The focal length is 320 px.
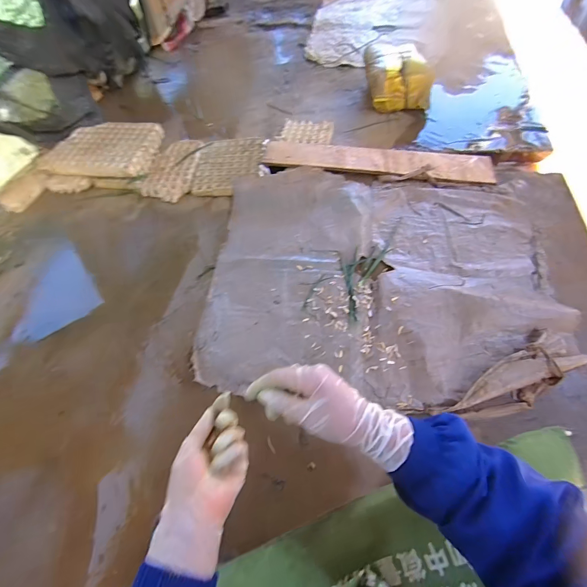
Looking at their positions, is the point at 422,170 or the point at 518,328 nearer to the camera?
the point at 518,328

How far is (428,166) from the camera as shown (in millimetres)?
1248

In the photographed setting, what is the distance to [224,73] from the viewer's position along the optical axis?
73.55 inches

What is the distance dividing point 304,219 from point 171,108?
1.387m

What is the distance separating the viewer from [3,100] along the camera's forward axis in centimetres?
119.5

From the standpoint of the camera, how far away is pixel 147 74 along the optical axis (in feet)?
5.990

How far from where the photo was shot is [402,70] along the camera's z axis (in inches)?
55.40

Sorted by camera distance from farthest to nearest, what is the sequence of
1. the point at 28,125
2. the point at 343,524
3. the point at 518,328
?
the point at 28,125 > the point at 518,328 > the point at 343,524

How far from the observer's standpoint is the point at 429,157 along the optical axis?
127.3 cm

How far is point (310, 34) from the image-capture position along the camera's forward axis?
2017mm

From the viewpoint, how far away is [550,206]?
115.1 cm

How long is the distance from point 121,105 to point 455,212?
192.3 cm

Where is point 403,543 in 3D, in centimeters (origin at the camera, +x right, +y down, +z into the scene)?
(13.3, 30.4, 38.4)

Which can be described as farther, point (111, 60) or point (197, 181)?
point (111, 60)

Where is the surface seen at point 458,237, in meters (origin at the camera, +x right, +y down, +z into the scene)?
(0.585, -0.197, 1.120)

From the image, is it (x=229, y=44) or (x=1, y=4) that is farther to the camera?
(x=229, y=44)

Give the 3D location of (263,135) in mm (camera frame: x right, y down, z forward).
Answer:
(-137, -729, 1465)

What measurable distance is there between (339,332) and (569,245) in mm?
817

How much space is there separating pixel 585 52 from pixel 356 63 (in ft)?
4.302

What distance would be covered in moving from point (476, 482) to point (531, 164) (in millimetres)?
1546

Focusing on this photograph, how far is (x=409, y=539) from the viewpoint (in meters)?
0.381

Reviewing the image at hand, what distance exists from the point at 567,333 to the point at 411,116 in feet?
3.740

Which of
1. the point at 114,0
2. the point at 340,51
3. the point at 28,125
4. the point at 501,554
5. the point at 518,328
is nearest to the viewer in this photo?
the point at 501,554
